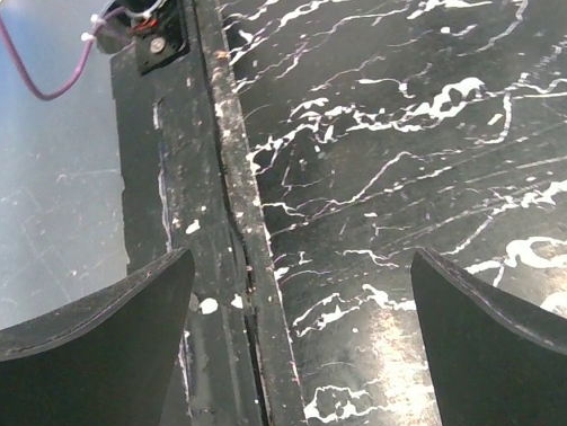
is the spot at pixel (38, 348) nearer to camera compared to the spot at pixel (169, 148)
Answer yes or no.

yes

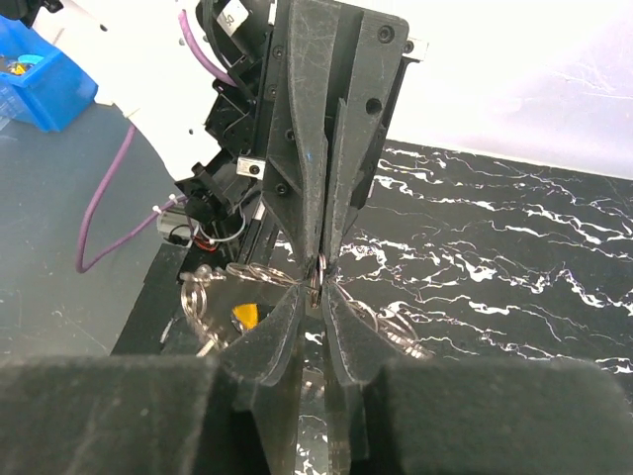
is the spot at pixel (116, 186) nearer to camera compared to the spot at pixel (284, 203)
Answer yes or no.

no

